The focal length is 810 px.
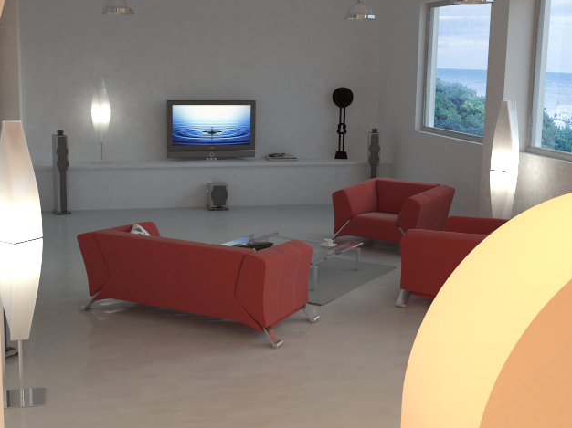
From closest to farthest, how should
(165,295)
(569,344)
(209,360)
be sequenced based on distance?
(569,344), (209,360), (165,295)

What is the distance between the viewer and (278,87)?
12664 millimetres

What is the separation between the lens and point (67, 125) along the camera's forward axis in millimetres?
11966

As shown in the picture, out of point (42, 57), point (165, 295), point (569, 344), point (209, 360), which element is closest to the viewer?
point (569, 344)

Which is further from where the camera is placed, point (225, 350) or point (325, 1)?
point (325, 1)

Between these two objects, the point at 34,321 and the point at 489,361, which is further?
the point at 34,321

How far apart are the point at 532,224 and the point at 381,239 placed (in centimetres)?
667

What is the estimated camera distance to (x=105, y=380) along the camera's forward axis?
549cm

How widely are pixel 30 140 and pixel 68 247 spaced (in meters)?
3.24

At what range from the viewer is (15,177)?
480 centimetres

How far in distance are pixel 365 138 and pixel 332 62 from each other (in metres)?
1.34

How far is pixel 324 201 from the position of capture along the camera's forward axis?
12570 millimetres

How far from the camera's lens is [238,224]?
10879 mm

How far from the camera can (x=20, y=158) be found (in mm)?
4823

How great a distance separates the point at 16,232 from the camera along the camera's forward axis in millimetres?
4815

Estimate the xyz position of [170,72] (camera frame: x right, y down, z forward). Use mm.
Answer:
(-1757, -2153, 12204)

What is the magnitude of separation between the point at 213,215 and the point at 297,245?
490cm

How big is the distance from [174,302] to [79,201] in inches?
219

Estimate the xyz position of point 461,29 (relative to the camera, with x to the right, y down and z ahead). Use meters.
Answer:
(2.27, -2.39, 10.54)

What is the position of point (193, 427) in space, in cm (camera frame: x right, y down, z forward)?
(-55, 127, 483)

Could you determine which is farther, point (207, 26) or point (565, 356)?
point (207, 26)

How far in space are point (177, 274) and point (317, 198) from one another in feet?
20.7

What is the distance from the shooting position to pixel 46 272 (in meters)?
8.21
